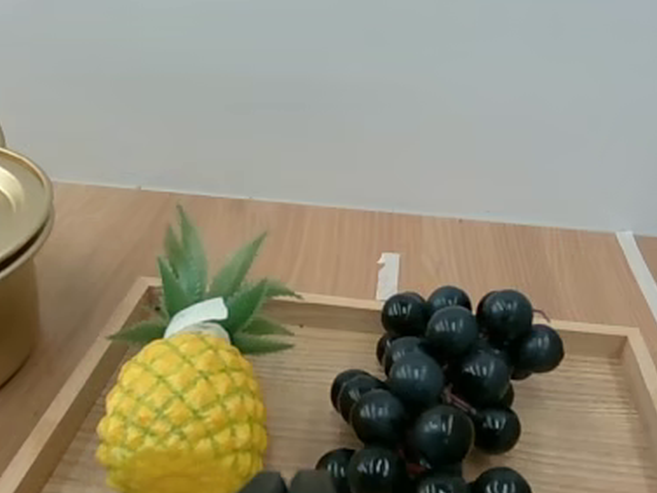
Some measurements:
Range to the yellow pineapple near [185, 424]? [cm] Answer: 21.8 centimetres
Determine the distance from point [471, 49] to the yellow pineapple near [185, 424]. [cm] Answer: 30.8 centimetres
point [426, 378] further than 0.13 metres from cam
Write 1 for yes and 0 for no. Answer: 1
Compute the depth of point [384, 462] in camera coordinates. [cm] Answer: 22.0 centimetres
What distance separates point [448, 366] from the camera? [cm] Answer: 26.6 centimetres
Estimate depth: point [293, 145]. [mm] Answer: 476 millimetres
